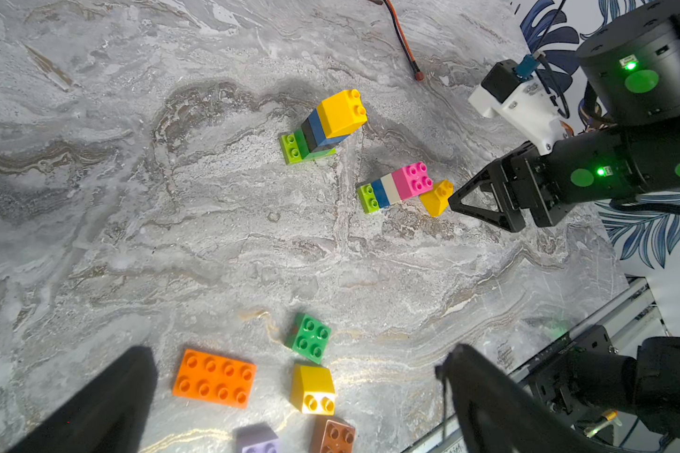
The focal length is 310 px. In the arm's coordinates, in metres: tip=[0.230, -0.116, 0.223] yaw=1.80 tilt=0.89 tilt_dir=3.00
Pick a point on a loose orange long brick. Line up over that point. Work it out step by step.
Loose orange long brick: pixel (215, 377)
Where the gripper would land: (205, 324)
Gap right in the image ≈ 0.010 m
Gap up in the image ≈ -0.038 m
Image right, in the arm's axes = (cos(yaw), sin(yaw)) = (cos(1.80), sin(1.80)) = (-0.227, 0.974)
Image up, in the arm's axes = (-sin(yaw), cos(yaw)) = (-0.974, -0.227)
Move = gap right · image right + gap up · image up = 0.010 · (-0.227, 0.974) + (-0.038) · (-0.974, -0.227) = (0.035, 0.018) m
Target = tip + move = (0.230, -0.116) + (0.035, 0.018) = (0.265, -0.098) m
Length of the move = √(0.035² + 0.018²) = 0.039 m
Lined up already (within 0.02 m)? 0.039 ≥ 0.02, so no
